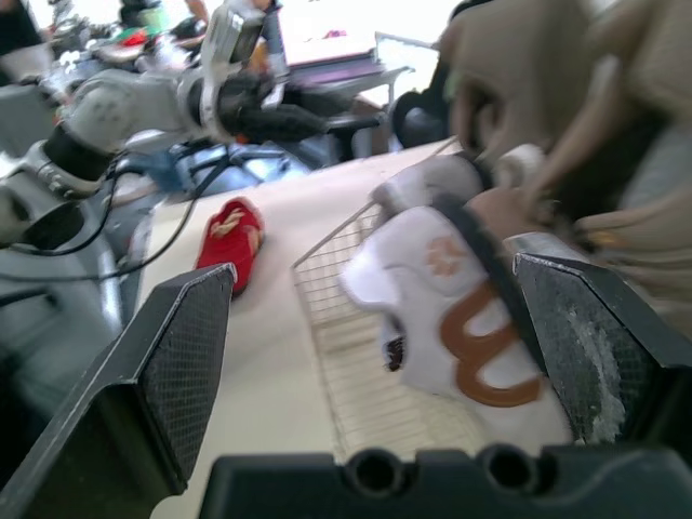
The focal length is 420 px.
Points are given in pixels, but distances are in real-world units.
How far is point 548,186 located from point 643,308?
13.7cm

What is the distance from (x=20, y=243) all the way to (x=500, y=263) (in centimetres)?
44.3

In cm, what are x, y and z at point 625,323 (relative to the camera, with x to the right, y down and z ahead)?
(4.3, 1.0, 6.4)

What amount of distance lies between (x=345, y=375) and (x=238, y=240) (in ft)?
0.76

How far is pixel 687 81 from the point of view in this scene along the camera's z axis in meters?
0.11

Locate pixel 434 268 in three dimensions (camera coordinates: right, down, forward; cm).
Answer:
(3.7, 0.5, 17.6)

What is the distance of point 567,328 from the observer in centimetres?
8.0

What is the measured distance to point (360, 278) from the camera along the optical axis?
18.4 centimetres

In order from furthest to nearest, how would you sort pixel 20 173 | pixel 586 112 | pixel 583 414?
pixel 20 173, pixel 586 112, pixel 583 414

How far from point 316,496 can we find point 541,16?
0.782 ft

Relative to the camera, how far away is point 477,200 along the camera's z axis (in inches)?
8.45

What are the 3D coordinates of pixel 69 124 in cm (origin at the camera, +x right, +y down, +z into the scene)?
(-25.1, -12.0, 37.9)

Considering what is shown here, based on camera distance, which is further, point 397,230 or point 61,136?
point 61,136

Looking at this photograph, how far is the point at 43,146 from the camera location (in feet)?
1.27

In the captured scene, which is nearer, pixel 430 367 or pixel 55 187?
pixel 430 367

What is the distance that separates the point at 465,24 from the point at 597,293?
0.20 metres

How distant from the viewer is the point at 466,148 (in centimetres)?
27.7

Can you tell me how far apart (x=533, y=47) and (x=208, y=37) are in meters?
0.30

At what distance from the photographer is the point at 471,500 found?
0.04 m

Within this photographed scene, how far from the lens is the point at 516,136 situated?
22.9cm

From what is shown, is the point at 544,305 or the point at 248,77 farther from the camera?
the point at 248,77

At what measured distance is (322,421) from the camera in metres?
0.37

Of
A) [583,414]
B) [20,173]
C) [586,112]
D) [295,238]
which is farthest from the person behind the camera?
[295,238]
